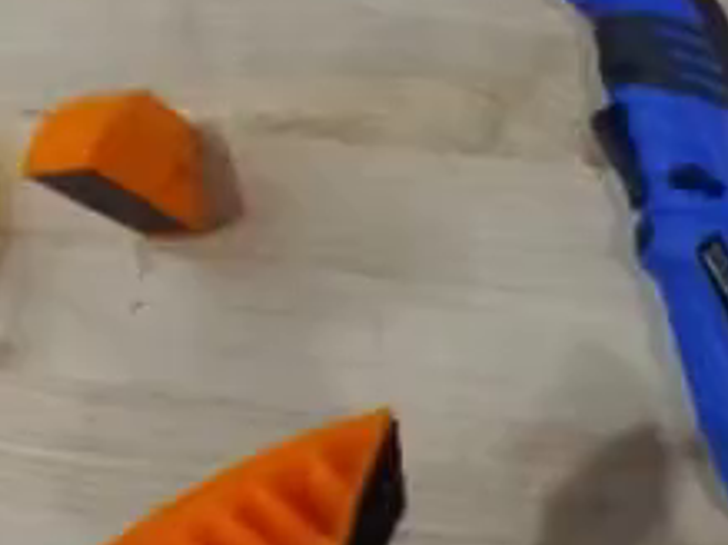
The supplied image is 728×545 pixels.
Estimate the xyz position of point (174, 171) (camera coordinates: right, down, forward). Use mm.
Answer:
(-58, -32, 417)

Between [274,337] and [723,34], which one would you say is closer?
[723,34]

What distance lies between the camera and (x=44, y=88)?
46.9 cm

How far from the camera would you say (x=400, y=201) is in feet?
1.414

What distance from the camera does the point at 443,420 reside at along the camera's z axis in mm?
414

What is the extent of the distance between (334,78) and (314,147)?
26 mm

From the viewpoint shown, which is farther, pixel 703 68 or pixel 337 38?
pixel 337 38

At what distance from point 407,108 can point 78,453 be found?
0.534 ft

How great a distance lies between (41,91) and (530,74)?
17.2 centimetres

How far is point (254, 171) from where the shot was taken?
0.445m

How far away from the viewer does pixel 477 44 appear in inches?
17.10

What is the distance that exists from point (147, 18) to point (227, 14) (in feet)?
0.093

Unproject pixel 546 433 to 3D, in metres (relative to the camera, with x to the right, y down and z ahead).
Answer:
(0.061, 0.054, 0.405)

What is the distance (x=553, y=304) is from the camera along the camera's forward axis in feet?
1.351

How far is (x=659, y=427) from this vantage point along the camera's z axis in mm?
396

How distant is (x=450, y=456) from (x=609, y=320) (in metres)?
0.071

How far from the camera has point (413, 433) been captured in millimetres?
415

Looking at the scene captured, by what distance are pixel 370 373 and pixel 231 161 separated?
0.090 metres

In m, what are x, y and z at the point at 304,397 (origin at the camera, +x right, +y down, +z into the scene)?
(-0.019, 0.043, 0.427)

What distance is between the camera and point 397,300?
1.395 ft

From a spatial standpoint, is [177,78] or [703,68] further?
[177,78]
